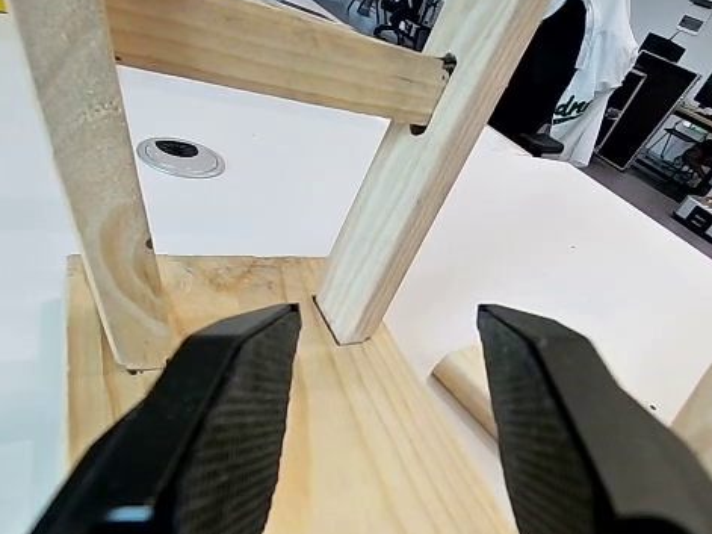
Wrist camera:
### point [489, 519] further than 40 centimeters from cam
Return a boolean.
false

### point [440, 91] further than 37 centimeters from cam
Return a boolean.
false

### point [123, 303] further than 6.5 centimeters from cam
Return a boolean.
true

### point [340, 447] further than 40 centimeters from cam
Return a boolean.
false

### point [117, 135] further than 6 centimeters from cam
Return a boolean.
true

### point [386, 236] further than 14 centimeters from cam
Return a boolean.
true

